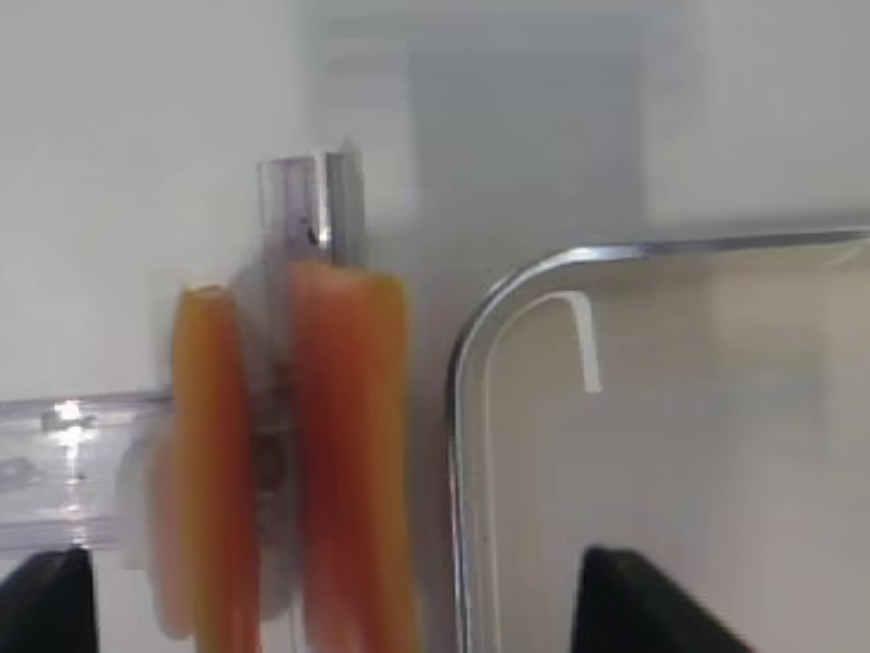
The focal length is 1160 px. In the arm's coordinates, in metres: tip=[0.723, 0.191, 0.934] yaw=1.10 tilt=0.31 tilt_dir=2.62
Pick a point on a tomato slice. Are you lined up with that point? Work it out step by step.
Tomato slice: at (213, 408)
Going straight down, the gripper lands at: (326, 485)
Gap right in the image ≈ -0.018 m
Gap up in the image ≈ 0.012 m
Image right, in the arm's axes = (cos(yaw), sin(yaw)) = (cos(1.10), sin(1.10)) = (0.454, 0.891)
Image up, in the arm's axes = (-sin(yaw), cos(yaw)) = (-0.891, 0.454)
Move = gap right × image right + gap up × image up = -0.018 × (0.454, 0.891) + 0.012 × (-0.891, 0.454) = (-0.019, -0.011) m
New position = tip + move = (0.723, 0.191) + (-0.019, -0.011) = (0.704, 0.180) m
Distance to move = √((-0.019)² + (-0.011)²) = 0.022 m
Lined up (within 0.02 m)? 0.022 ≥ 0.02, so no
